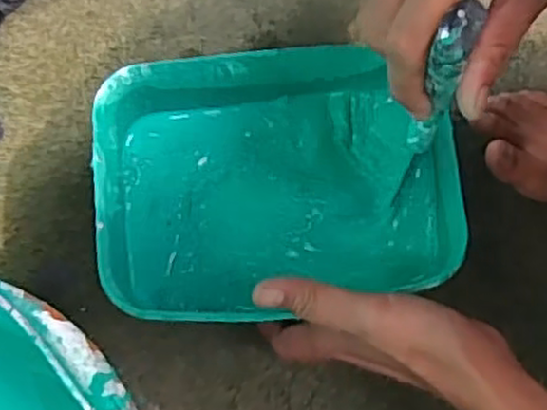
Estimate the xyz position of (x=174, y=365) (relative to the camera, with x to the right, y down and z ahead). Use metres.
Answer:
(-0.066, 0.107, 0.492)

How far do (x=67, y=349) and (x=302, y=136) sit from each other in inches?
7.55

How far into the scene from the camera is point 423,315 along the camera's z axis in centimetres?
34.6

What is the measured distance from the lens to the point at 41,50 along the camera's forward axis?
54.6 cm

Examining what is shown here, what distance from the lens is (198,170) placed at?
17.62 inches

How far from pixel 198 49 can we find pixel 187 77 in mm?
137

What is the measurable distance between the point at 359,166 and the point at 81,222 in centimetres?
20.2

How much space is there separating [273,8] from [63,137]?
0.611ft

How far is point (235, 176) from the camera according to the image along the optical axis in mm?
449

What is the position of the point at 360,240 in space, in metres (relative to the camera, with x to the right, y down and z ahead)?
(0.052, 0.021, 0.434)

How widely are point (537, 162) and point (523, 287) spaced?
8.7cm

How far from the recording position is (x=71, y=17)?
1.829 feet

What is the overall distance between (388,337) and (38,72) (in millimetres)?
339

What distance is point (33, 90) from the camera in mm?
535

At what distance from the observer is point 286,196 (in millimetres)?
447

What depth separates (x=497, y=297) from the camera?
50.2 cm

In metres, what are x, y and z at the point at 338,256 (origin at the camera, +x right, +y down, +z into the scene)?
(0.039, 0.030, 0.432)

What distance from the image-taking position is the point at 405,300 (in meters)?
0.351
